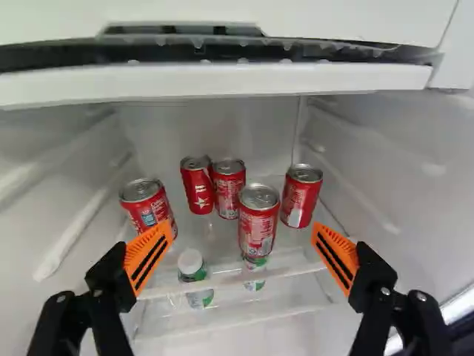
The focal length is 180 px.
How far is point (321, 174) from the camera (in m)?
0.268
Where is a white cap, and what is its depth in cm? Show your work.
Location: (189, 259)
Edge pixels: (181, 253), (198, 270)
Apparent size = √((198 − 181)² + (270 − 253)²) = 24 px
Real size ≈ 4.1 cm
Distance from the camera = focal length × real size / apparent size = 180 × 4.1 / 24 = 30.7 cm
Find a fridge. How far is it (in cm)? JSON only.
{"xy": [119, 89], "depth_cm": 10.6}
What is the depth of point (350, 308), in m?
0.306
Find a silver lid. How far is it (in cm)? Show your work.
Location: (255, 196)
Edge pixels: (239, 196), (278, 196)
Apparent size = 278 − 239 = 39 px
Real size ≈ 5.2 cm
Distance from the camera = focal length × real size / apparent size = 180 × 5.2 / 39 = 24.0 cm
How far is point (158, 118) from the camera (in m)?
0.371
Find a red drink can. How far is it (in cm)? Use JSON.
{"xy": [304, 181], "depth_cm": 26.0}
